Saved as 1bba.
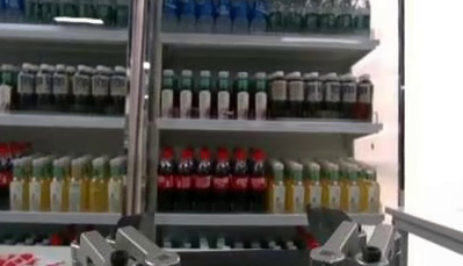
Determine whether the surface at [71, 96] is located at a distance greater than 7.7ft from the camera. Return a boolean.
false

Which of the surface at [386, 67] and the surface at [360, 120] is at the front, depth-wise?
the surface at [360, 120]

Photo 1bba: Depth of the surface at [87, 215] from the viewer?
4.5ft

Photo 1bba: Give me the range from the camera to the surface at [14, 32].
4.7ft

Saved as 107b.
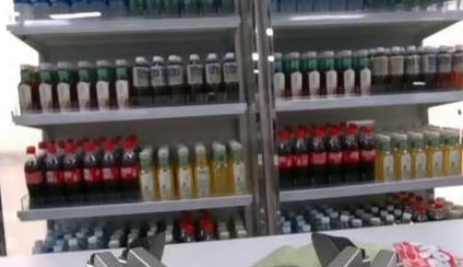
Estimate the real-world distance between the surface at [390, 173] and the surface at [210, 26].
3.1ft

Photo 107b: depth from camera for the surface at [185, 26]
4.5ft

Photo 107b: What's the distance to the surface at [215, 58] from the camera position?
4.7ft

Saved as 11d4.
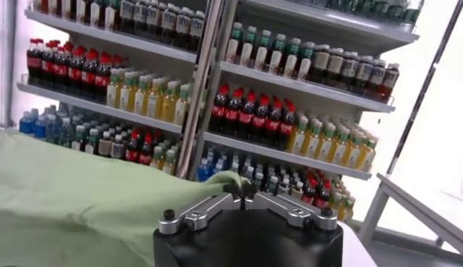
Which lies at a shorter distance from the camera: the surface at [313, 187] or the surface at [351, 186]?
the surface at [313, 187]

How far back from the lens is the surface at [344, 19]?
3.6ft

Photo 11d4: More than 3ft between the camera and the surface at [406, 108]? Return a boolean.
true

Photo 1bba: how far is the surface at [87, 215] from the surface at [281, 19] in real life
3.5ft

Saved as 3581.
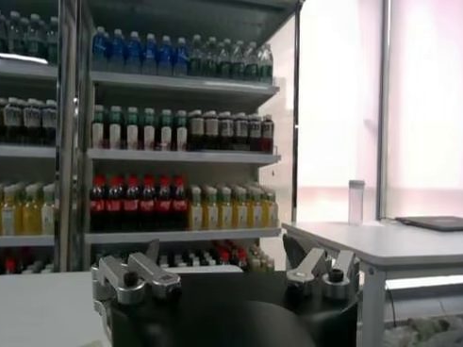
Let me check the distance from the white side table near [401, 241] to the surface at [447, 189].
6.1ft

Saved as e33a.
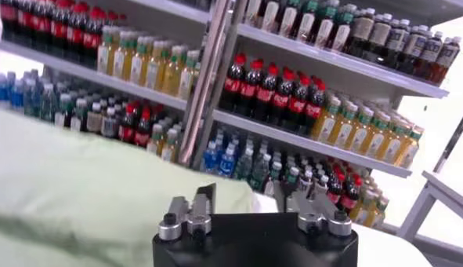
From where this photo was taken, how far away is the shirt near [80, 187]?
1.0ft

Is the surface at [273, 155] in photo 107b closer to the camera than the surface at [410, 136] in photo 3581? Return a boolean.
true

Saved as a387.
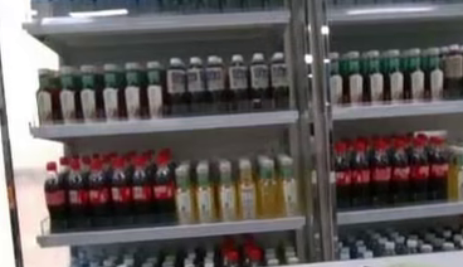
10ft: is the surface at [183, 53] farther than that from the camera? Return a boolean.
false

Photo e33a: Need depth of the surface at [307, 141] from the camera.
3.5ft

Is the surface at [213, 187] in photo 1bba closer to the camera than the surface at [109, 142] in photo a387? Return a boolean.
true

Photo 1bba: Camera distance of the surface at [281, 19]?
5.1ft

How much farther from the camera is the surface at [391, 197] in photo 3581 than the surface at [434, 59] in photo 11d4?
4.5ft

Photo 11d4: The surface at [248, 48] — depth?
3.8ft

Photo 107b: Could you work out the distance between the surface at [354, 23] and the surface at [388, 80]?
0.9ft

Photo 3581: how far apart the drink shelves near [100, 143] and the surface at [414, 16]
8.0ft

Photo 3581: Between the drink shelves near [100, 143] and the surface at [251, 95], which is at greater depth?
the surface at [251, 95]

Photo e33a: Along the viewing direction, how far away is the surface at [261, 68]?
3.5ft

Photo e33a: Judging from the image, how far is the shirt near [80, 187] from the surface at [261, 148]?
3.2ft

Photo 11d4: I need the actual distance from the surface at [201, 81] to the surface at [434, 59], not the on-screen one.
3.3ft

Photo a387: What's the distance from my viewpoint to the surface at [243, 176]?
4.6ft

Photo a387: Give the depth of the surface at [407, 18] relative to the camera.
4.8ft

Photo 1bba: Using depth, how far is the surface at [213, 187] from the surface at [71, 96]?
2.1ft

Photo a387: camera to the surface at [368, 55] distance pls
4.8ft

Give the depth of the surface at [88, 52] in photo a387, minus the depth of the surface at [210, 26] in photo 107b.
1.0ft

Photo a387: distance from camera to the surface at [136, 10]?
4.8ft

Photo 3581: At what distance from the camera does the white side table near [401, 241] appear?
3.3ft

